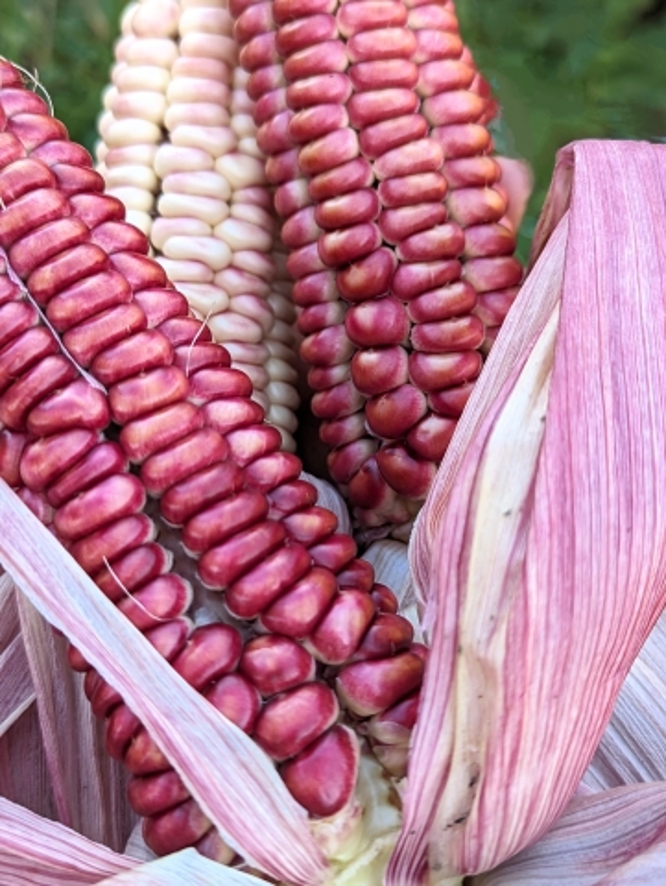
**Not the pixel distance, the real one: how far is the corn cob at (279, 288) from the pink husk at (74, 741)?**
8.8 cm.

